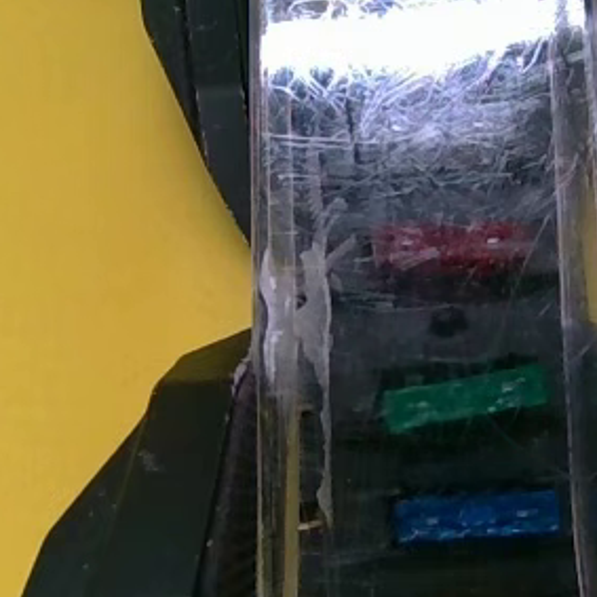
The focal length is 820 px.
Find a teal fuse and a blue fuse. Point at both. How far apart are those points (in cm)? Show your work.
Teal fuse: pixel (513, 389), depth ~ 9.0 cm
Blue fuse: pixel (486, 515), depth ~ 8.9 cm
Offset in the image plane ~ 1.4 cm
Depth offset = 9.0 - 8.9 = 0.1 cm
Straight-line distance = sqrt(offset in the image plane**2 + depth offset**2) = sqrt(1.4**2 + 0.1**2) = 1.4 cm
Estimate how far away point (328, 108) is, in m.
0.095
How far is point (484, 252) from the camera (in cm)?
9.2
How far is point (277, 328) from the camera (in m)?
0.091
